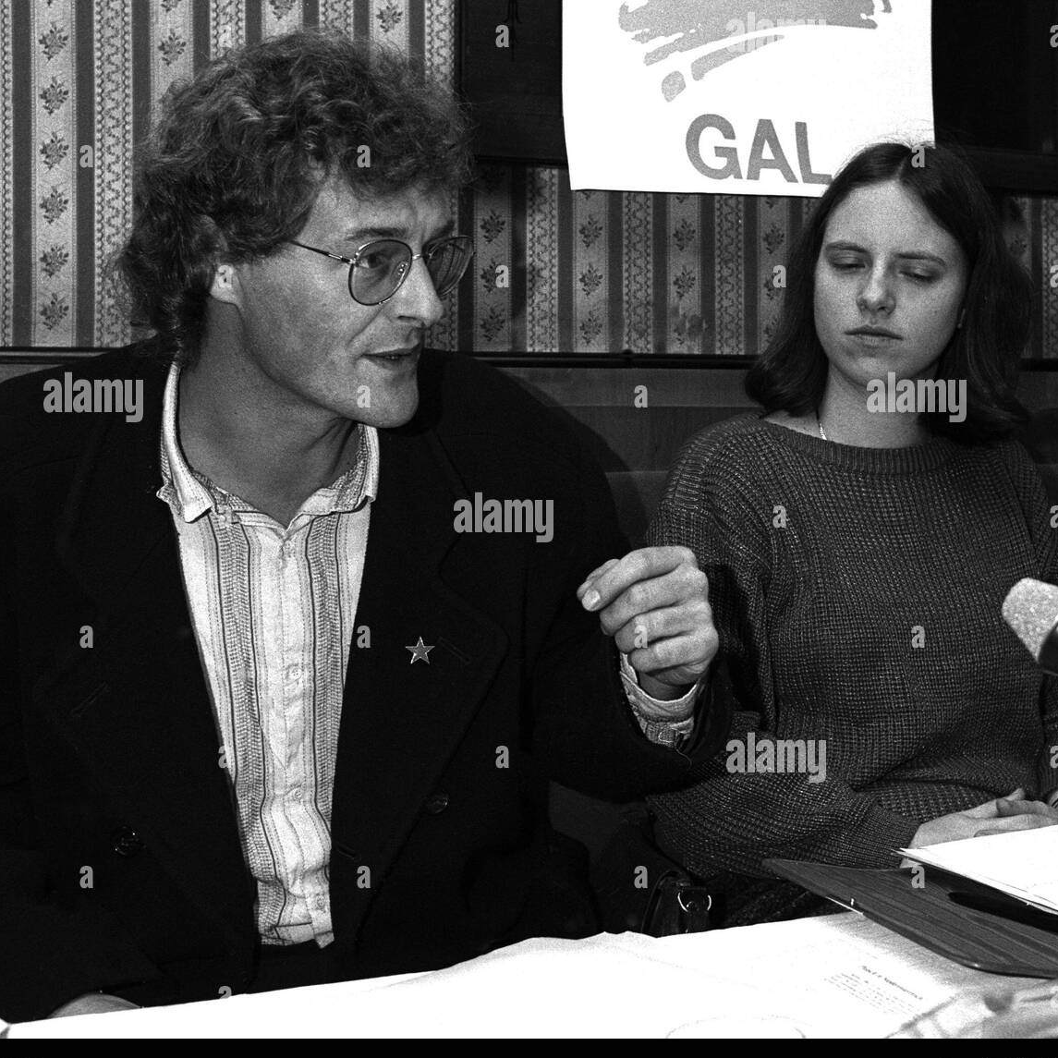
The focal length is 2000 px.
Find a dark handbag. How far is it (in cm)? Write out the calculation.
Pixel: (649, 886)
Edges: (603, 850), (711, 930)
Span in pixels = √((711 - 603)² + (930 - 850)²) = 134 px
True span ≈ 11.9 cm
Distance from the camera = focal length × true span / span in pixels = 2000 × 11.9 / 134 = 177.6 cm
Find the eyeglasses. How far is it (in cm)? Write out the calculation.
Pixel: (398, 263)
Edges: (292, 244), (472, 256)
Span in pixels = √((472 - 292)² + (256 - 244)²) = 180 px
True span ≈ 14.8 cm
Distance from the camera = focal length × true span / span in pixels = 2000 × 14.8 / 180 = 164.4 cm
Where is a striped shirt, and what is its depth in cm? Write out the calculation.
Pixel: (292, 665)
Edges: (177, 368), (331, 940)
Span in pixels = √((331 - 177)² + (940 - 368)²) = 592 px
True span ≈ 47.9 cm
Distance from the camera = focal length × true span / span in pixels = 2000 × 47.9 / 592 = 161.8 cm
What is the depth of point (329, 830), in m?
1.603
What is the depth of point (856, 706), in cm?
181.0
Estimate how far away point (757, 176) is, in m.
2.268
